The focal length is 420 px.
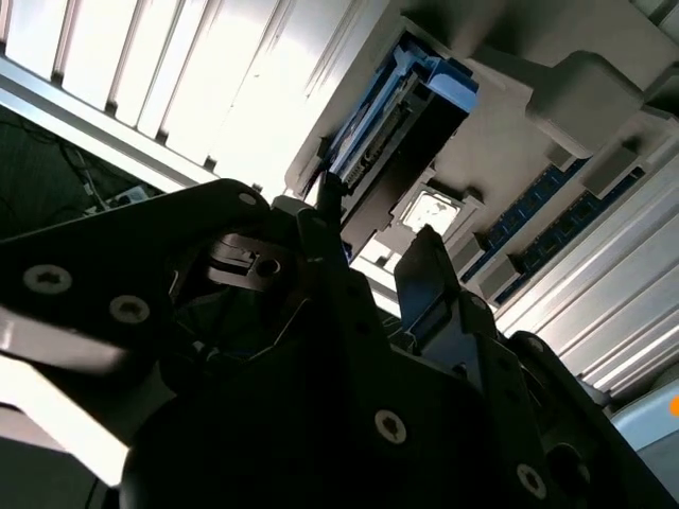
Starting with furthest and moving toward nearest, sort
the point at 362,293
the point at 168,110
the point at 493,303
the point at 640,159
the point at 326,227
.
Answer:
the point at 493,303, the point at 168,110, the point at 640,159, the point at 326,227, the point at 362,293

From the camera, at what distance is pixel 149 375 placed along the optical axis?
69mm

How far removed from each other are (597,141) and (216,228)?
14.2cm

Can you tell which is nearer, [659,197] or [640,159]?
[640,159]

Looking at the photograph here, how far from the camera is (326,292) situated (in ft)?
0.289

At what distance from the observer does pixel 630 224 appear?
12.91 inches

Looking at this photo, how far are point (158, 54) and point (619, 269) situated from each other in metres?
0.395

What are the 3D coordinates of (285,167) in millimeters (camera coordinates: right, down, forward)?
(-40, -66, 323)

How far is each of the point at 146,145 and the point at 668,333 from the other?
0.480m

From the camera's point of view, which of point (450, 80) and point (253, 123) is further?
point (253, 123)

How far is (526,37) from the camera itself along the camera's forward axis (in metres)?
0.261

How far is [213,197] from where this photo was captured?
103mm

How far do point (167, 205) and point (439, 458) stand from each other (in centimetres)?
7.5

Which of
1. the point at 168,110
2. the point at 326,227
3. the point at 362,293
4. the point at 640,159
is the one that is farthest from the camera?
the point at 168,110

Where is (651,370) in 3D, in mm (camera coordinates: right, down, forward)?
(304, 115, 402)

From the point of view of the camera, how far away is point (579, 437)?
9.4cm

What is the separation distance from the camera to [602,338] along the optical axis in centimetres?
38.8

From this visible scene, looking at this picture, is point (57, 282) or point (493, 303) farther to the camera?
point (493, 303)

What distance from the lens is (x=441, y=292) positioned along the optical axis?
0.126 m

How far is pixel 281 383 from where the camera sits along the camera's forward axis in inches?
2.88

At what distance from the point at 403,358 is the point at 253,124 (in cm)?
26.1

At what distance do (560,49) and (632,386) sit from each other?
1.115ft

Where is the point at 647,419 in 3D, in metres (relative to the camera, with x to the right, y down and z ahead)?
(0.292, 0.158, 0.392)
